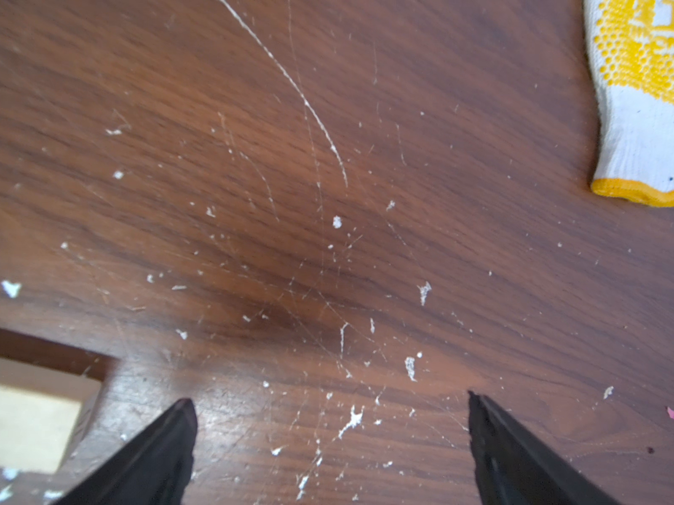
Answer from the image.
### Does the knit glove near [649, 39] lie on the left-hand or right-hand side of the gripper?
right

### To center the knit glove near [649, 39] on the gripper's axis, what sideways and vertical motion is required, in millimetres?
185 mm right / 119 mm up

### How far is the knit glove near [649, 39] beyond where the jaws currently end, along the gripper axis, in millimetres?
roughly 135 mm

